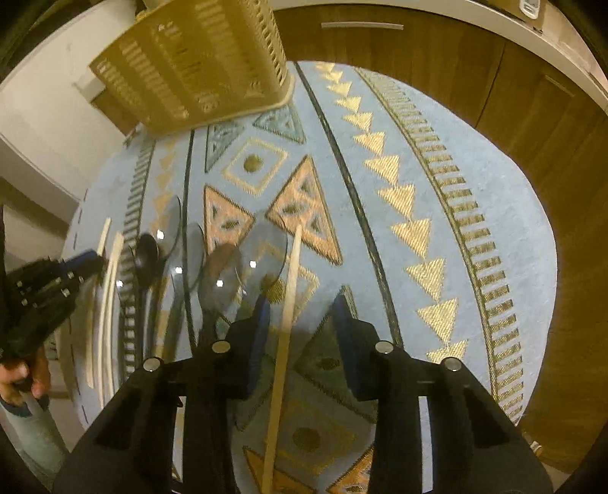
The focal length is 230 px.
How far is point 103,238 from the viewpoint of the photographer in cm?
19.7

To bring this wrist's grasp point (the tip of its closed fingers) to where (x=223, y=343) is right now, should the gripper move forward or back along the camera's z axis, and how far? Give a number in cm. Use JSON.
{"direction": "back", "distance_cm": 5.2}

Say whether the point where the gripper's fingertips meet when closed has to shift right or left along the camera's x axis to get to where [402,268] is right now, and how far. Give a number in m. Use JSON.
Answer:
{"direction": "right", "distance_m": 0.059}

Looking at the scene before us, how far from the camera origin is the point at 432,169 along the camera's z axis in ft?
0.488

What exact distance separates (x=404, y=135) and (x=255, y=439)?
25.0 centimetres

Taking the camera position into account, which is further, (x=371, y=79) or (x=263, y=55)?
(x=371, y=79)

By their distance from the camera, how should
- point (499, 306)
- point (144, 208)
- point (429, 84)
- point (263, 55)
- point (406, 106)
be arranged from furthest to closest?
point (429, 84), point (144, 208), point (406, 106), point (263, 55), point (499, 306)

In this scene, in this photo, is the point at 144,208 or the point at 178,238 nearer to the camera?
the point at 178,238

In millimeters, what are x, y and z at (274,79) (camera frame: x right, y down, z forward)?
(-25, -150, 168)

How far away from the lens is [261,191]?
0.553 feet

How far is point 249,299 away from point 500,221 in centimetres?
18.9

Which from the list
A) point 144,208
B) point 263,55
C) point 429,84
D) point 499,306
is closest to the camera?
point 499,306

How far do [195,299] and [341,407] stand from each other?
0.399 feet

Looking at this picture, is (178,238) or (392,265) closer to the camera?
(392,265)

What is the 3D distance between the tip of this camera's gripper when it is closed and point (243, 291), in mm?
44

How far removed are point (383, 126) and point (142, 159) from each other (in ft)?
0.893

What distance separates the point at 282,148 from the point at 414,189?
4.21 inches

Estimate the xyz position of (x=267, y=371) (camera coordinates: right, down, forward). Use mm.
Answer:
(-22, 76, 128)

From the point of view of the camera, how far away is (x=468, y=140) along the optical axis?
15.1 centimetres

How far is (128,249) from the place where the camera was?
7.17 inches

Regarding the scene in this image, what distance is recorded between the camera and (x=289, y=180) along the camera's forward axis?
167 mm

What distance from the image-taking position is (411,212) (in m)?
0.142

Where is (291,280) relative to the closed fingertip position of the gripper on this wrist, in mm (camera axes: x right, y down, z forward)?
(-8, -16, 14)

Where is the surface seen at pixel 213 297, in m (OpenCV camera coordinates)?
(-0.061, 0.034, 0.150)

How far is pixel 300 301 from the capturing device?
0.454 ft

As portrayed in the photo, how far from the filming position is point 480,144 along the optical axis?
149 mm

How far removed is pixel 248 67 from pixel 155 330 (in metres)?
0.229
